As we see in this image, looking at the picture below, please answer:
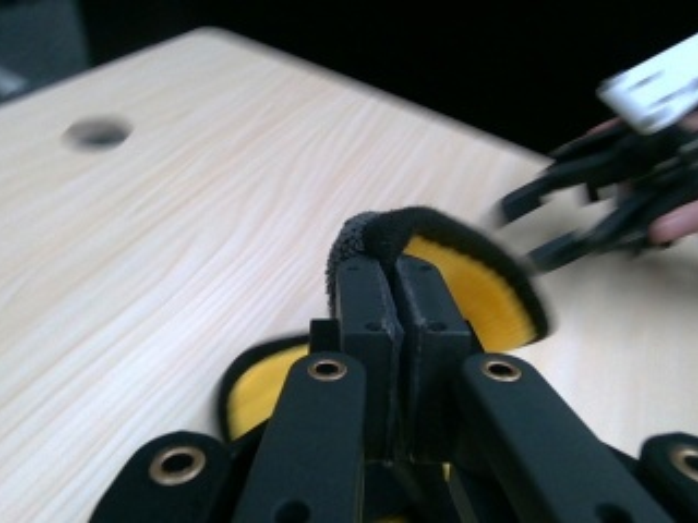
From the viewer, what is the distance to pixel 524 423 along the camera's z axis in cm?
6.0

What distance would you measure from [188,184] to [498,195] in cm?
25.8

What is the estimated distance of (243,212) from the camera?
34.2 cm

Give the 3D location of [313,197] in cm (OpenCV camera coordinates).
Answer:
(-2.8, -5.0, 36.8)

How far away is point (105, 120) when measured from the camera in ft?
1.275

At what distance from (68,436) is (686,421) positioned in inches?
13.45

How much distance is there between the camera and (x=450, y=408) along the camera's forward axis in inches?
3.07

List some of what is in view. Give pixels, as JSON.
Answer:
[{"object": "cloth", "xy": [459, 271]}]

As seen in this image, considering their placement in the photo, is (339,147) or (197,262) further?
(339,147)

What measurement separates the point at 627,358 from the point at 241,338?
0.250 m

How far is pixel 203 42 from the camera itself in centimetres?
51.5

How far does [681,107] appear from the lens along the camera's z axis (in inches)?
11.07

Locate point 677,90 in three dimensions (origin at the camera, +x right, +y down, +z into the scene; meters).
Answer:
(0.193, -0.101, 0.279)

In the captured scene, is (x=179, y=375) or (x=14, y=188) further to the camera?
(x=14, y=188)

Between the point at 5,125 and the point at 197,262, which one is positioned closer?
the point at 197,262

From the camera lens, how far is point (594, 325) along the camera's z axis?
32.8cm

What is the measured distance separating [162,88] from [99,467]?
0.346 metres

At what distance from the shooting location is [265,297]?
294 millimetres
